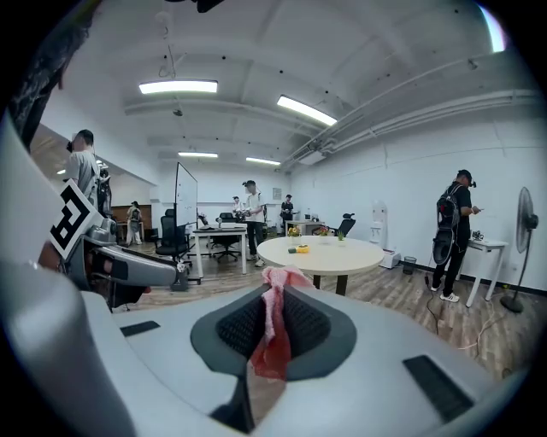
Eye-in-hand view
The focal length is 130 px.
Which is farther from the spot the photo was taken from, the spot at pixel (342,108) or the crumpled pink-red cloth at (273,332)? The spot at pixel (342,108)
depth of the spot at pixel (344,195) About 3.62 m
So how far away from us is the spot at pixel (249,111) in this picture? About 2.76 m
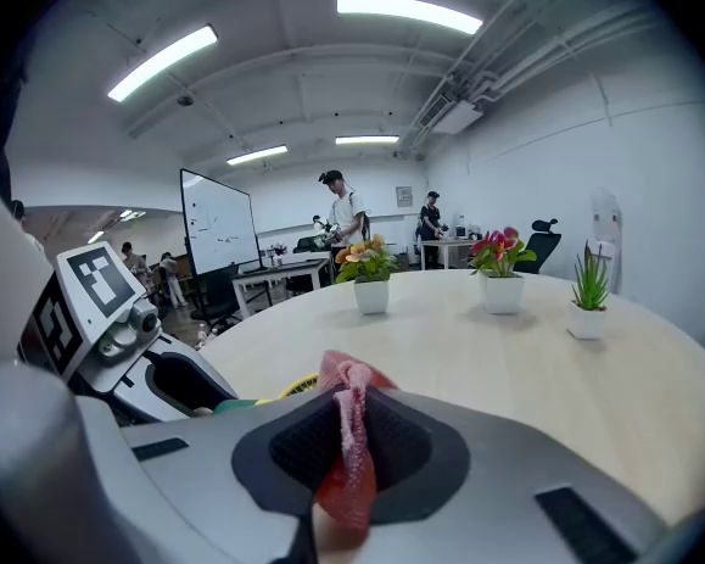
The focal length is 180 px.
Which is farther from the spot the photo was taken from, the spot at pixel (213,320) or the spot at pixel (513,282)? The spot at pixel (213,320)
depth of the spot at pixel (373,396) About 0.09 m
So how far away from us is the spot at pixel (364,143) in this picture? About 4.09 m
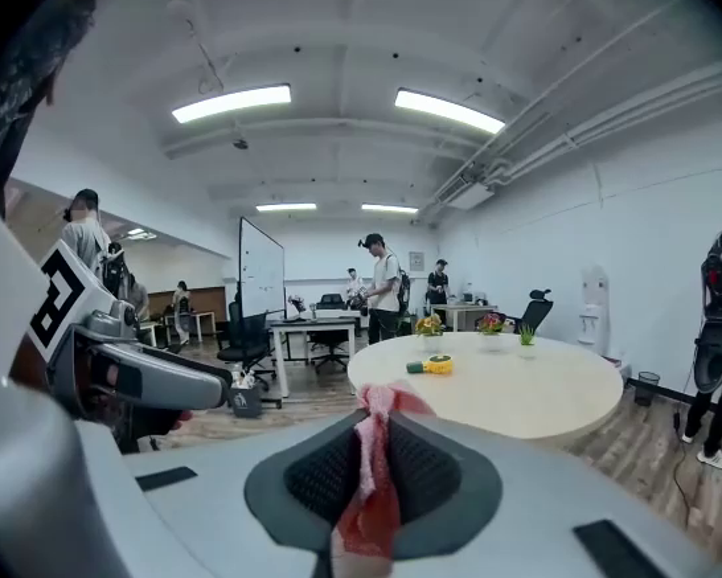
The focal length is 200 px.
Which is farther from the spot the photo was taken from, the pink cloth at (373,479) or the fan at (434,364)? The fan
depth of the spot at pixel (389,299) About 2.29 m
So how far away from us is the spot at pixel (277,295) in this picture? About 2.71 m
